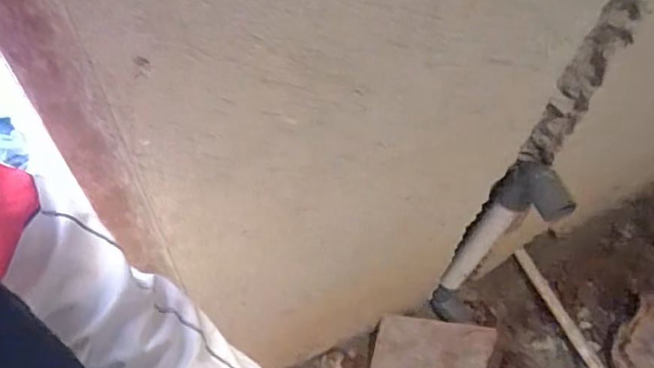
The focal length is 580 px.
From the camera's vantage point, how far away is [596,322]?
55.84 inches

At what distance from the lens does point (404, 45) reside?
516 millimetres

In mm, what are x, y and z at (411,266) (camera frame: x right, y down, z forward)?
(150, 148, 1039)

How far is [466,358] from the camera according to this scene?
1.300 meters

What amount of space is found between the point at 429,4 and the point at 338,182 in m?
0.247

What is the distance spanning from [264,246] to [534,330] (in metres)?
0.906

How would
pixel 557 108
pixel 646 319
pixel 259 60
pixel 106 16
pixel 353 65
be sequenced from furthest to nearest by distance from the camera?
pixel 646 319
pixel 557 108
pixel 353 65
pixel 259 60
pixel 106 16

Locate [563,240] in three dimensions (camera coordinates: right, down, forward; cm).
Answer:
(56.7, 13.5, 140.9)

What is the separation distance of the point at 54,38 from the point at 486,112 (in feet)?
1.651

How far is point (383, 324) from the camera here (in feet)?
4.164

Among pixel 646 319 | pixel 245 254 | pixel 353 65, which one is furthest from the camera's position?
pixel 646 319

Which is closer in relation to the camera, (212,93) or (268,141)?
(212,93)

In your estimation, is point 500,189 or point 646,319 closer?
point 500,189

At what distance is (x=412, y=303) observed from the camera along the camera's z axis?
124.0 centimetres

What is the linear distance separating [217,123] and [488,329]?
3.253ft

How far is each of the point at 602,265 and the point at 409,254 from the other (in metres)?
0.673

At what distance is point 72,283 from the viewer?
36.4 cm

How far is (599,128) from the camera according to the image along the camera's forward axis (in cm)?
97.3

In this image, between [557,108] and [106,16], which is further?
[557,108]

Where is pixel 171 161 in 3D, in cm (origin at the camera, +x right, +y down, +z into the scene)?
(-13.2, -1.9, 48.7)

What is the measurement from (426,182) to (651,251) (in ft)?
3.243

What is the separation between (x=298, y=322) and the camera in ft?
3.317

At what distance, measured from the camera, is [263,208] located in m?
0.632
